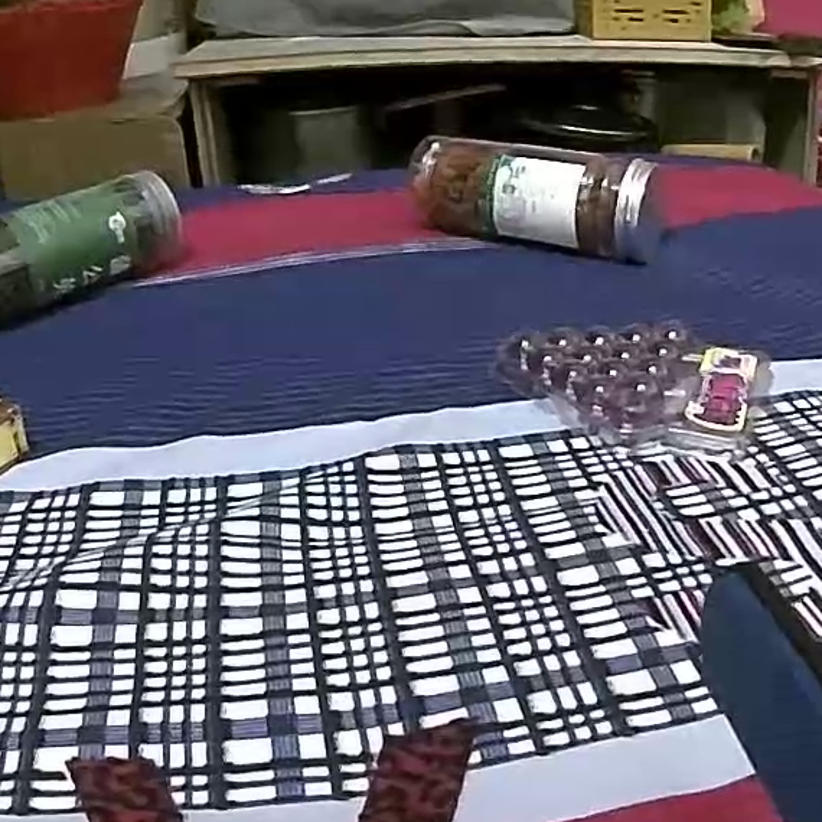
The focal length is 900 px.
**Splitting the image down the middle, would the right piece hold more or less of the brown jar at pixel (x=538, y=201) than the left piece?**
More

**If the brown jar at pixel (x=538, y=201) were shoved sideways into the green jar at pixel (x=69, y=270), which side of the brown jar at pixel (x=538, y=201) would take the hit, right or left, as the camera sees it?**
Left

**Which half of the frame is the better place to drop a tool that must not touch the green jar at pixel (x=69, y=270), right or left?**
Right

